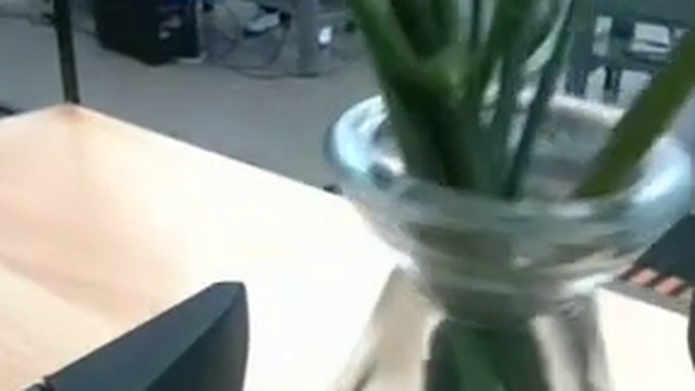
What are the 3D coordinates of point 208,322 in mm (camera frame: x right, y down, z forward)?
(-16, 15, 94)

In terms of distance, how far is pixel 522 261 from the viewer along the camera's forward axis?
0.10m

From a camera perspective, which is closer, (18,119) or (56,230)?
(56,230)

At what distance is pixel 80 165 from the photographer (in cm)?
33.1

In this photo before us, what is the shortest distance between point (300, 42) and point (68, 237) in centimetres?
319.0

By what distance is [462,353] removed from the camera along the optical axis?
112mm

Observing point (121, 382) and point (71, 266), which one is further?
point (71, 266)

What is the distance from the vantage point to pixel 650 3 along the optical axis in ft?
8.95

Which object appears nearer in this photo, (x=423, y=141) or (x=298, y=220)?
(x=423, y=141)

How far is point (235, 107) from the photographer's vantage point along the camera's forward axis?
9.799ft

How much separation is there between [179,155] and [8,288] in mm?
110

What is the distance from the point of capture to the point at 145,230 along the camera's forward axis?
284 mm

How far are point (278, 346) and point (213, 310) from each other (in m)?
0.13

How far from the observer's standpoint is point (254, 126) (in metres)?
2.81

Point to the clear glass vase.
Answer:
[498, 278]

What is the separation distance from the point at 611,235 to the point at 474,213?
19 millimetres

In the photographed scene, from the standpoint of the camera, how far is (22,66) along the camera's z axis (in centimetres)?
312.8

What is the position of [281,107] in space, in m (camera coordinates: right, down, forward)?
(-0.245, -0.336, 3.007)
